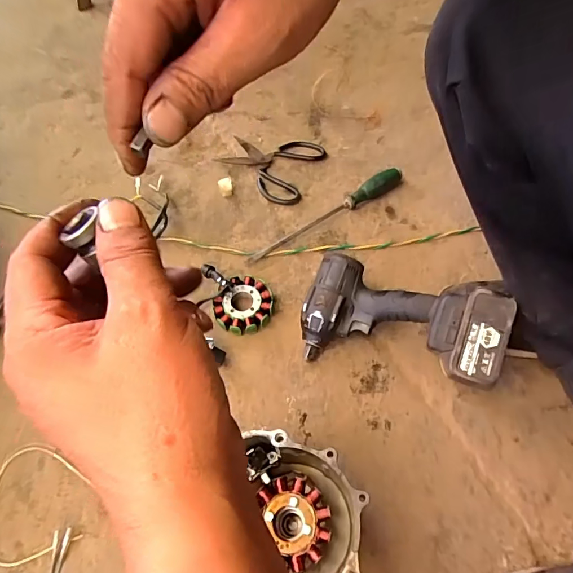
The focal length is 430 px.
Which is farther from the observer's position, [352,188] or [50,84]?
[50,84]

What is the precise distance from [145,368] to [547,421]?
55.4cm

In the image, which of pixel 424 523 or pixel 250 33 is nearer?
pixel 250 33

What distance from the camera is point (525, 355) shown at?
22.13 inches

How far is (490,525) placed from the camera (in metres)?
0.471

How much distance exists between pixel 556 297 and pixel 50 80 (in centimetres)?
105.3

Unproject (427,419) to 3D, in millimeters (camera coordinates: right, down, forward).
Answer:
(176, 166, 534)

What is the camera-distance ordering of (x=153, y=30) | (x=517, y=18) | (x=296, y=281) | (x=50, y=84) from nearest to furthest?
(x=153, y=30)
(x=517, y=18)
(x=296, y=281)
(x=50, y=84)

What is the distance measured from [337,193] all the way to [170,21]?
0.607 meters

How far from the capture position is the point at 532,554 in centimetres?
45.9

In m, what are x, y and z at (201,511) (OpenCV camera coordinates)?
(-0.028, 0.075, 0.142)

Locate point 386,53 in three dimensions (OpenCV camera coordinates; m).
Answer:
(0.226, -0.525, 0.966)

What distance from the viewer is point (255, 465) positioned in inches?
18.06

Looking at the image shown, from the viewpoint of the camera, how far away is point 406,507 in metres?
0.481

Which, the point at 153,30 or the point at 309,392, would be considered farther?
the point at 309,392

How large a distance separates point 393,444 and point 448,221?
38.1 cm

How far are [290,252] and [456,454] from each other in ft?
1.186

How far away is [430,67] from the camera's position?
0.379m

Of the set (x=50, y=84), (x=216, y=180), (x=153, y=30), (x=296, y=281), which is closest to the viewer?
(x=153, y=30)

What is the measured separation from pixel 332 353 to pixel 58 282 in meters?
0.451

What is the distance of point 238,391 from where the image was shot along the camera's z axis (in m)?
0.564

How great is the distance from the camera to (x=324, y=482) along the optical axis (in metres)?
0.481

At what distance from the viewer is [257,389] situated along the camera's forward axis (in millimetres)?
566
